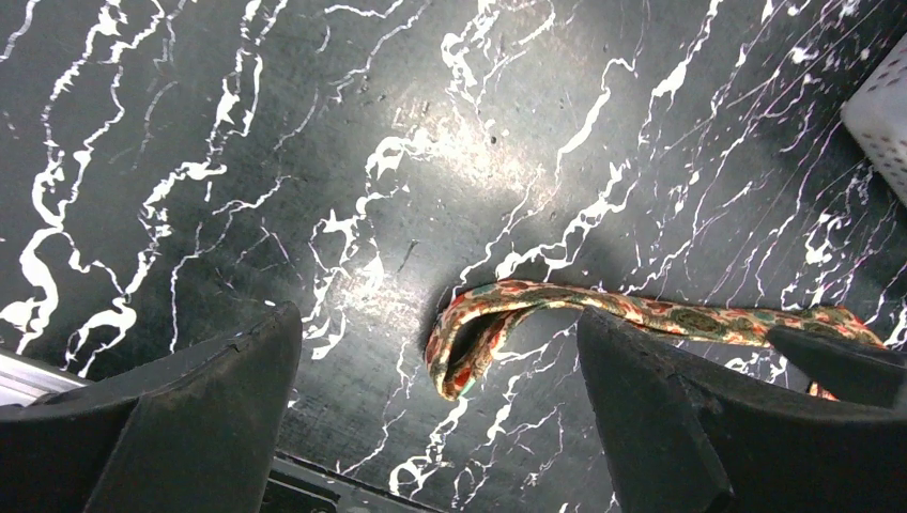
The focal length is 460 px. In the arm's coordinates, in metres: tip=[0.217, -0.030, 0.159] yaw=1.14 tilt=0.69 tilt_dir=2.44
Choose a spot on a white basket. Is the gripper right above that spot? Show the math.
White basket: pixel (874, 112)
Where the gripper would land: (390, 240)
Gap right in the image ≈ 0.313 m
Gap up in the image ≈ 0.081 m
Image right, in the arm's axes = (cos(yaw), sin(yaw)) = (cos(1.14), sin(1.14)) = (0.418, 0.909)
Image up, in the arm's axes = (-sin(yaw), cos(yaw)) = (-0.909, 0.418)
Move = gap right × image right + gap up × image up = 0.313 × (0.418, 0.909) + 0.081 × (-0.909, 0.418) = (0.057, 0.318) m
New position = tip + move = (0.217, -0.030) + (0.057, 0.318) = (0.274, 0.288) m
Length of the move = √(0.057² + 0.318²) = 0.323 m
Lined up (within 0.02 m)? 0.323 ≥ 0.02, so no
